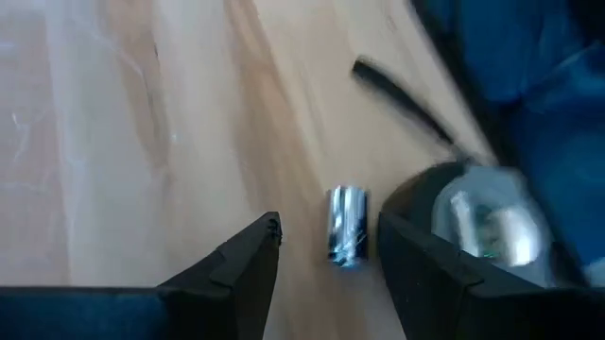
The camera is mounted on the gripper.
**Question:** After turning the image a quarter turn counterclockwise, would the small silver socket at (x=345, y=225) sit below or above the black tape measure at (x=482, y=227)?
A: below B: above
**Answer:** A: below

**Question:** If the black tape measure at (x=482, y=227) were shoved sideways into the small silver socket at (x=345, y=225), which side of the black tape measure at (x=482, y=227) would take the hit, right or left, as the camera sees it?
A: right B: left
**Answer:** B: left

